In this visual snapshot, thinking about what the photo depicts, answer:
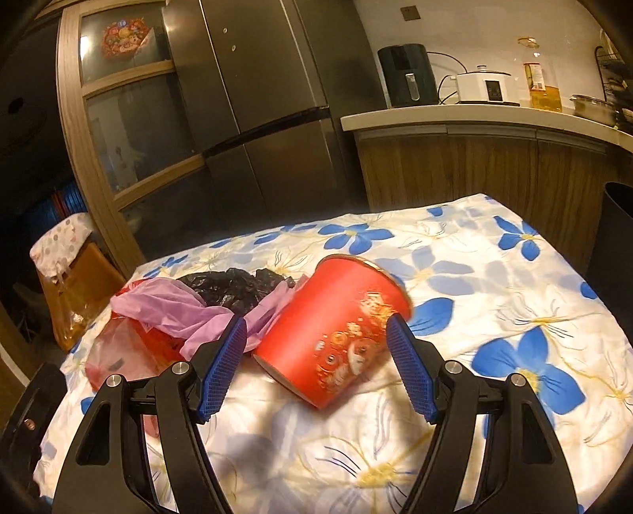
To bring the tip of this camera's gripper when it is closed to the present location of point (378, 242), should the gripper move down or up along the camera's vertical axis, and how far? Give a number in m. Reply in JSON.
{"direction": "up", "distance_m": 0.057}

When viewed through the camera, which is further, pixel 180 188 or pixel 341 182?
pixel 180 188

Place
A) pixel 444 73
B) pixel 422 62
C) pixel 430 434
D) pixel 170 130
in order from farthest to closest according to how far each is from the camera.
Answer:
pixel 170 130 → pixel 444 73 → pixel 422 62 → pixel 430 434

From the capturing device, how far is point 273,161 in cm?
83.2

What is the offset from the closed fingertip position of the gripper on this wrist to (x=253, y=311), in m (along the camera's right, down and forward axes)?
(-0.045, 0.001, 0.038)

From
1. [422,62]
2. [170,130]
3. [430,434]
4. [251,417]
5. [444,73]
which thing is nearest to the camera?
[430,434]

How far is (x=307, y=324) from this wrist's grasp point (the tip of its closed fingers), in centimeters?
0.6

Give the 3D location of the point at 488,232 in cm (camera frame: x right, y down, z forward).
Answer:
(23.2, -3.5, 26.5)

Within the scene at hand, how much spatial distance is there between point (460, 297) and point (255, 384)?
0.178 meters

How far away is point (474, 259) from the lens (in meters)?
0.227

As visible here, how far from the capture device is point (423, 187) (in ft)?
2.380

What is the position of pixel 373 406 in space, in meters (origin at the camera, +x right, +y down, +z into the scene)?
(0.036, 0.090, 0.126)

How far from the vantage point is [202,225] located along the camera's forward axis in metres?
1.195

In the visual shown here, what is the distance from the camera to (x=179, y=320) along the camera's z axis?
0.142m

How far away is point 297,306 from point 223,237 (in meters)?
1.286

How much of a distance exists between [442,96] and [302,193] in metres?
0.820

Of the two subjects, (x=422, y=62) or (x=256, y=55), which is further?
(x=422, y=62)

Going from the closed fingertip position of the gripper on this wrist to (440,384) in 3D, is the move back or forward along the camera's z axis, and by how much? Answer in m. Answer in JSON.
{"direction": "back", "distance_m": 0.063}

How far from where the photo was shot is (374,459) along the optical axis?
97mm

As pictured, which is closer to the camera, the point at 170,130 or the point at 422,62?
the point at 422,62

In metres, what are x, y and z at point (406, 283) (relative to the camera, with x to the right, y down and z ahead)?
(0.084, 0.023, 0.212)

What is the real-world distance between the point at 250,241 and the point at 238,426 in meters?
0.294

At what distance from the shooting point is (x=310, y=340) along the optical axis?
0.394ft

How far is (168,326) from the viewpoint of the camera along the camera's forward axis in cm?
13.6

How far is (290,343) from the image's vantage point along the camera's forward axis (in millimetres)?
120

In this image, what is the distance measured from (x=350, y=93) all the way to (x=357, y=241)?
0.767 meters

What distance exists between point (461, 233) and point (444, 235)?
0.025m
